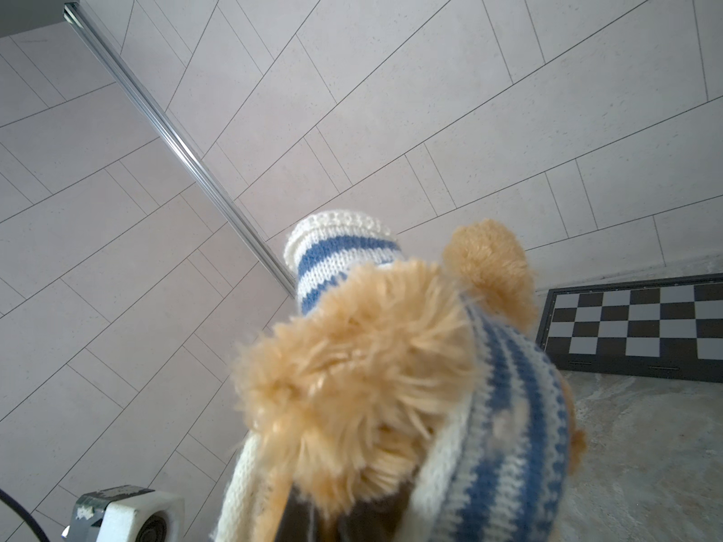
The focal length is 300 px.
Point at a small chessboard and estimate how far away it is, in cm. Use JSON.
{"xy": [672, 335], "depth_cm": 35.2}
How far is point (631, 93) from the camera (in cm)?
37.9
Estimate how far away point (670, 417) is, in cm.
33.2
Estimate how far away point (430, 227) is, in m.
0.613
